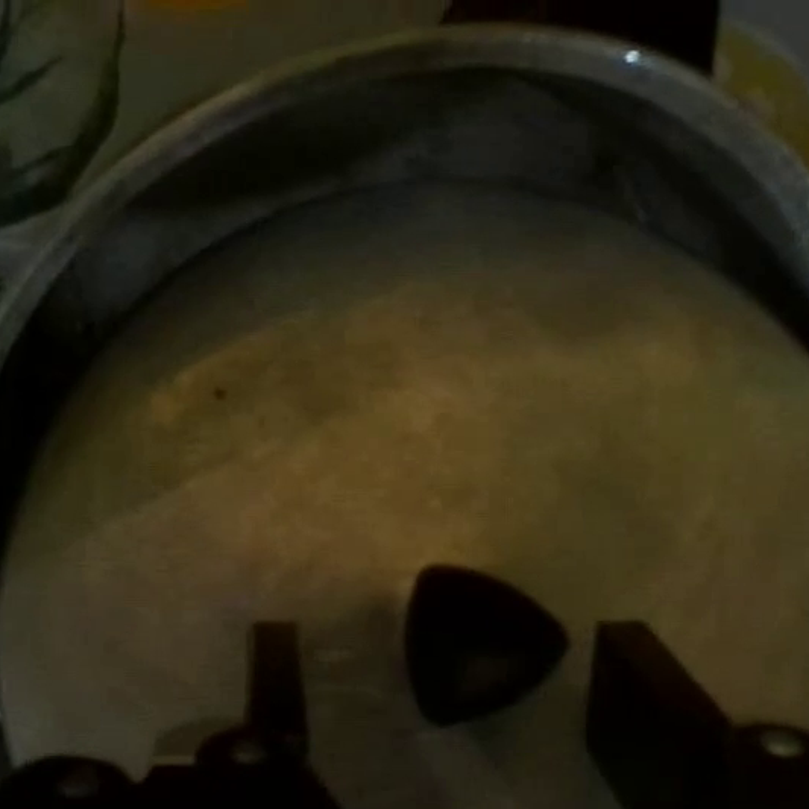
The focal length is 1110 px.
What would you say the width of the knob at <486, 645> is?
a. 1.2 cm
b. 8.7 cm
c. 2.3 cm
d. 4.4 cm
c
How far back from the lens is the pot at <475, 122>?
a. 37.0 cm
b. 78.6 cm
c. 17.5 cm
c
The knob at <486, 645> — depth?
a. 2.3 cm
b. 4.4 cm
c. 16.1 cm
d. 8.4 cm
c
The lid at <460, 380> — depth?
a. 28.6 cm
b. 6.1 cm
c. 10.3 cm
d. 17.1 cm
d
